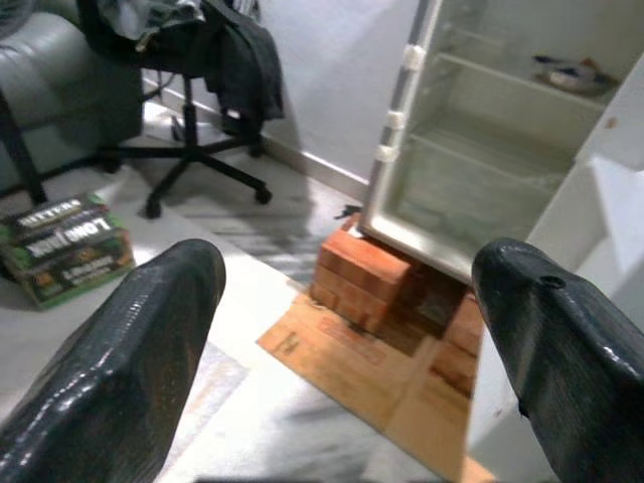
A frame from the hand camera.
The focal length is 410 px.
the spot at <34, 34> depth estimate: 104.8 cm
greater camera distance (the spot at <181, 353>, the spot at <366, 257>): The spot at <366, 257>
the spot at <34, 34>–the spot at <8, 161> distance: 34.3 cm
